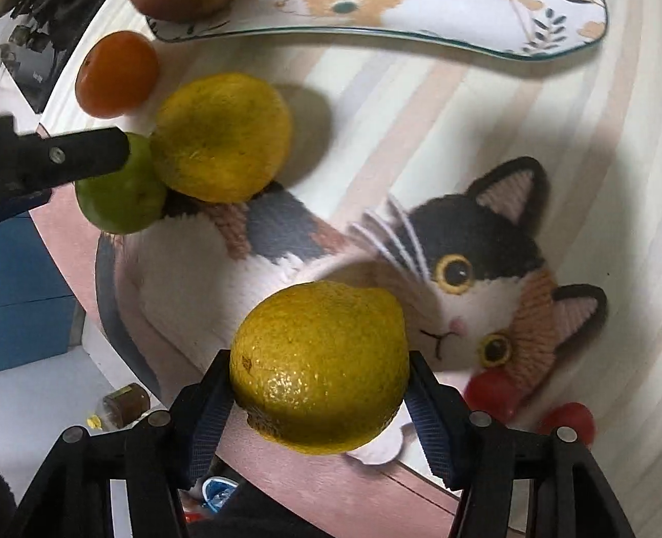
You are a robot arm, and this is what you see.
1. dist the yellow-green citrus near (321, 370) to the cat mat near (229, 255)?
roughly 9.1 cm
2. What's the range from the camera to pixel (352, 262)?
roughly 13.6 cm
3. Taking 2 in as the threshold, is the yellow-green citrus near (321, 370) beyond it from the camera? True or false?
true
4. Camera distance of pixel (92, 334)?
roughly 128.2 cm
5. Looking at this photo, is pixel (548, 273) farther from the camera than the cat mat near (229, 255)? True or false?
false
